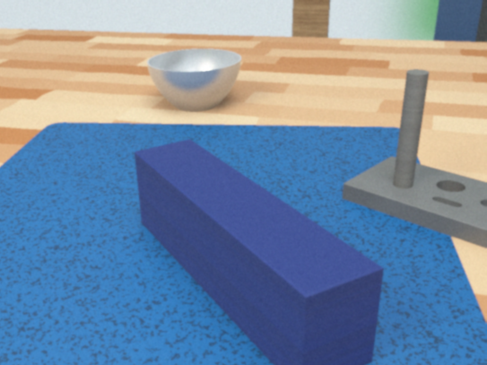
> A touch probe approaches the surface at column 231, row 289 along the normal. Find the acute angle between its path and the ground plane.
~0°
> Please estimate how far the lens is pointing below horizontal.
~25°
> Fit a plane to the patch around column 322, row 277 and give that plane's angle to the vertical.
~90°
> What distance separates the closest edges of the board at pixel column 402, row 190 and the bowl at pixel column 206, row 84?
~17.2cm
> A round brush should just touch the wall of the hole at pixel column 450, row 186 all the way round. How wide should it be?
~1.6cm
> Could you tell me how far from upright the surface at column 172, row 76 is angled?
~8°
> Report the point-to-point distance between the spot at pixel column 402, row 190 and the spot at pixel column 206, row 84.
~21.3cm
